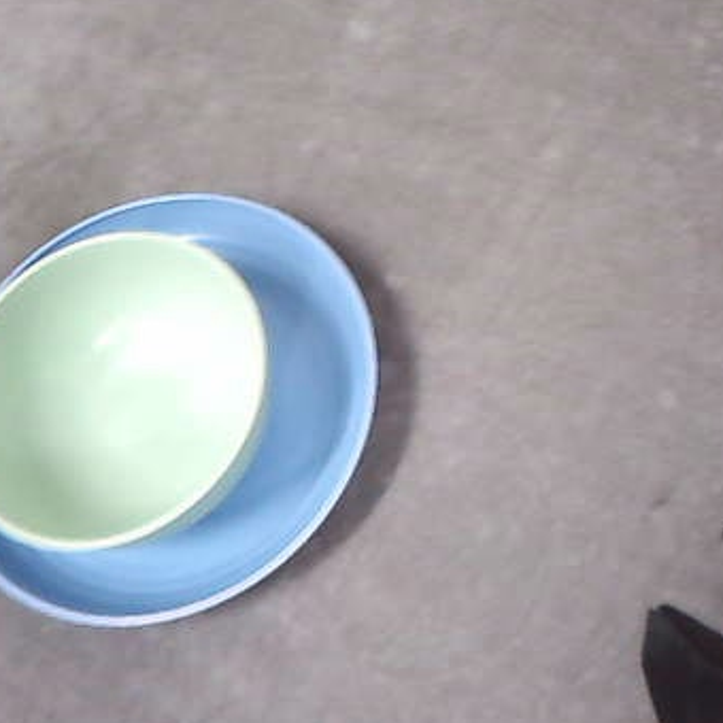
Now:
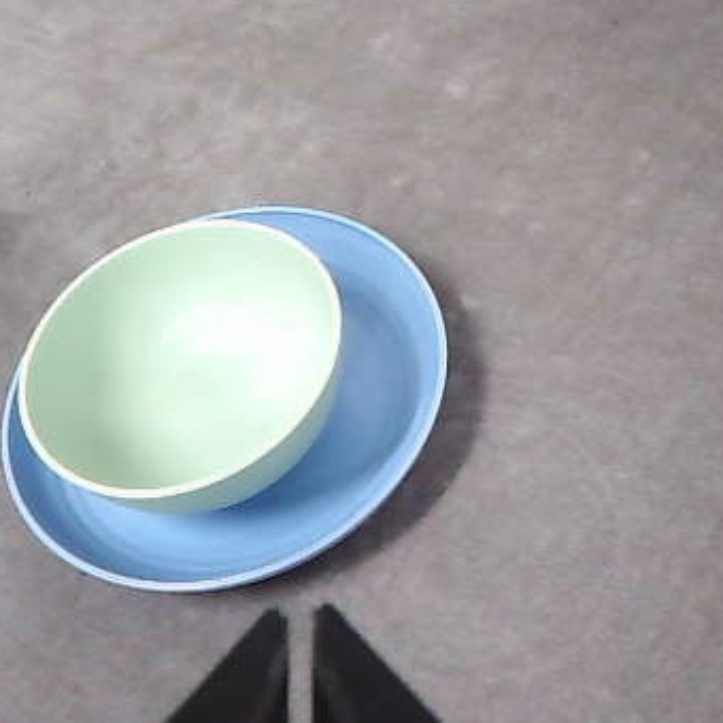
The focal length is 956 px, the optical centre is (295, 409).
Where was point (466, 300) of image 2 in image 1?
[390, 280]
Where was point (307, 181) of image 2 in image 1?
[217, 149]
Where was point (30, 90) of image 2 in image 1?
out of view
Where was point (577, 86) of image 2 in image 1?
[487, 19]
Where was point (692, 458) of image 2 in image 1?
[621, 437]
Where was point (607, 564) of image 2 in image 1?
[545, 554]
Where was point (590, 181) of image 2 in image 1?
[507, 134]
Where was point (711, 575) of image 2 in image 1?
[643, 557]
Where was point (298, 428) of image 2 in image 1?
[235, 461]
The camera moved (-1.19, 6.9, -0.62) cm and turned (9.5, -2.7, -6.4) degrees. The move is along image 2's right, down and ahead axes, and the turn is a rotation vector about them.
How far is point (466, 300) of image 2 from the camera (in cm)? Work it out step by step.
Same point in image 1: (390, 280)
Lens distortion: small
Without the rotation = (390, 280) rotated by (-9.5, 2.7, 6.4) degrees = (440, 453)
Disparity in y = 453 − 300 = 153 px
Pixels from centre = 453 − 409 = 44 px
Depth = (focal length × move down − pixels from centre × move ahead) ÷ disparity = (956 × 6.9 − 44 × (-0.62)) ÷ 153 = (6596.4 − (-27.28)) ÷ 153 = 6623.68 ÷ 153 = 43.3 cm
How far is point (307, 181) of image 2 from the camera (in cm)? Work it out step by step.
Same point in image 1: (217, 149)
Lens distortion: small
Without the rotation = (217, 149) rotated by (-9.5, 2.7, 6.4) degrees = (284, 309)
Disparity in y = 309 − 181 = 128 px
Pixels from centre = 309 − 409 = -100 px
Depth = (focal length × move down − pixels from centre × move ahead) ÷ disparity = (956 × 6.9 − (-100) × (-0.62)) ÷ 128 = (6596.4 − 62) ÷ 128 = 6534.4 ÷ 128 = 51.0 cm
